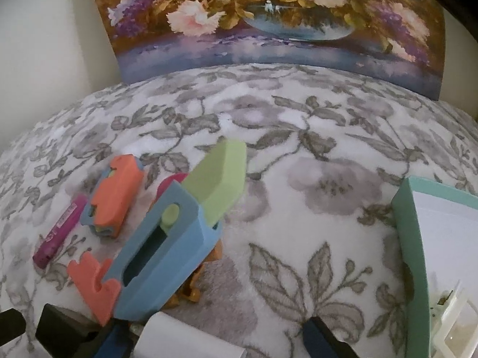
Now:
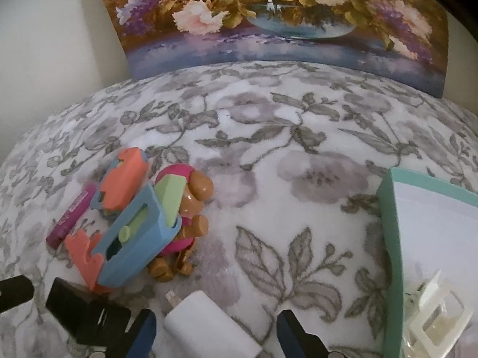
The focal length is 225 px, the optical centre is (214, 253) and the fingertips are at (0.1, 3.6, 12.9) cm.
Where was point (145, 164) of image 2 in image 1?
[140, 173]
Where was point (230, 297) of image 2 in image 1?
[246, 324]
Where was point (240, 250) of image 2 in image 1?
[255, 271]
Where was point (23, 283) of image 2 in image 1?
[15, 317]
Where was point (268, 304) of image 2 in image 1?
[289, 330]
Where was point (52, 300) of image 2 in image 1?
[44, 330]
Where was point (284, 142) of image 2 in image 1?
[293, 149]
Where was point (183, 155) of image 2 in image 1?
[182, 162]
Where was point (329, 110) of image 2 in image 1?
[334, 114]
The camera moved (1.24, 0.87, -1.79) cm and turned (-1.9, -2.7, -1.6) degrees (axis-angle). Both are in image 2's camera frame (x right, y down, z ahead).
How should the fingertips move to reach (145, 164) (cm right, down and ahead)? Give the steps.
Same point in image 1: (140, 173)
Lens distortion: too large to triangulate
Depth ≈ 19.1 cm
Right of the camera ≈ -6.4 cm
Down from the camera ≈ -8.3 cm
Offset = (right, down, depth) - fingertips = (-6.4, -8.3, 19.1) - (0.1, 3.6, 12.9) = (-6.5, -11.9, 6.2) cm
Would the fingertips close on that exact spot? no
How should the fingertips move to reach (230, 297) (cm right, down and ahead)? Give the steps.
Same point in image 1: (246, 324)
Lens distortion: small
Corrected for the turn = (246, 324) rotated by (1.9, 2.7, 1.6) degrees = (255, 317)
Parallax in x = 255 - 230 = 25 px
Pixels from centre = 255 - 214 = 41 px
Depth = (focal length × move right - pixels from centre × move ahead) / parallax = (225 × 1.24 - 41 × (-1.79)) / 25 = (279 - (-73.39)) / 25 = 352.39 / 25 = 14.1 cm
Right of the camera = (x - centre x) × depth / focal length = (230 - 214) × 14.1 / 225 = 1.0 cm
Down from the camera = (y - centre y) × depth / focal length = (297 - 253) × 14.1 / 225 = 2.8 cm
Offset = (right, down, depth) - fingertips = (1.0, 2.8, 14.1) - (0.1, 3.6, 12.9) = (0.9, -0.8, 1.2) cm
Would the fingertips close on that exact spot? maybe
